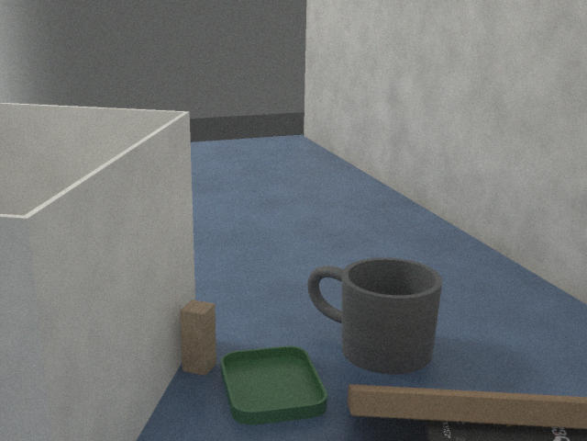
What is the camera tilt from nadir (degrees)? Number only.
71
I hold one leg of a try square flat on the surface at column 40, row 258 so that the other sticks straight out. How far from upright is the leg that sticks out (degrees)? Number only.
90
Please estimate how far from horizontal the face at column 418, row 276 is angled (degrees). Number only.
88
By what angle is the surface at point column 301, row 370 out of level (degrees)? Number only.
0
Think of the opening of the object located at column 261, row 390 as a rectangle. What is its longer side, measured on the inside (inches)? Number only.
3
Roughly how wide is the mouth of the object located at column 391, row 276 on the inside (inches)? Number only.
3
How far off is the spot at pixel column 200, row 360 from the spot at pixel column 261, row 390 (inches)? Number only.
2
